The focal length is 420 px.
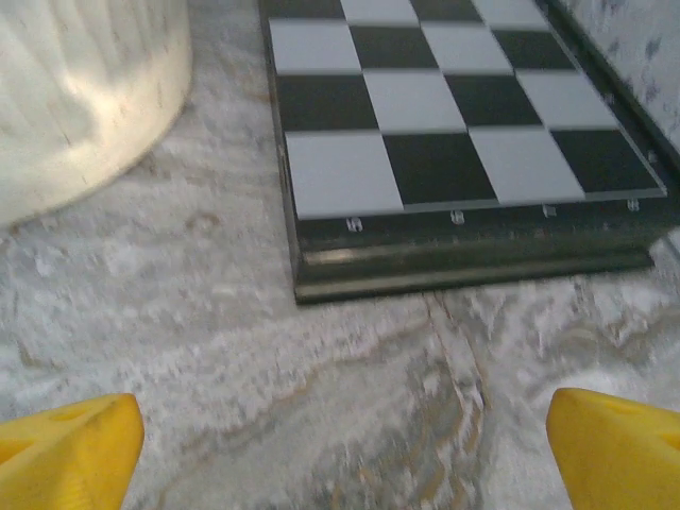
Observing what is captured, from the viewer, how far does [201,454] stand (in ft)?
0.459

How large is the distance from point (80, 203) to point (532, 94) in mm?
217

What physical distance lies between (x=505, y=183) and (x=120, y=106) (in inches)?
6.31

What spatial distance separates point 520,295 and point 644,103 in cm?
22.7

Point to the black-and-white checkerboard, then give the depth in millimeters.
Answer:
[446,117], 184 millimeters

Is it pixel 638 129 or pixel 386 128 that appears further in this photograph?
pixel 638 129

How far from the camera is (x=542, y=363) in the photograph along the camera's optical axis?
174 millimetres

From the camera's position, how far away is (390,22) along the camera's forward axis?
0.712 feet

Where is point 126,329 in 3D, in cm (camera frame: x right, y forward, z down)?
(-8.2, 15.8, 2.8)

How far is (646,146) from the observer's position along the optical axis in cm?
19.1

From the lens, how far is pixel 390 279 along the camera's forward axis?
0.171 metres

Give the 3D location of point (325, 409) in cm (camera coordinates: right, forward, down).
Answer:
(-0.6, 15.3, 5.7)

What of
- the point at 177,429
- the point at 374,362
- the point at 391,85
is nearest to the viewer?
the point at 177,429

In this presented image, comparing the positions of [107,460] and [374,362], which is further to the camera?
[374,362]

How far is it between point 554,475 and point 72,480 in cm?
15.5

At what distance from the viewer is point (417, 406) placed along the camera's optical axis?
0.158 metres

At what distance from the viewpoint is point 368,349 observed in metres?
0.167

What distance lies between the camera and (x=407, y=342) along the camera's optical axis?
170 mm
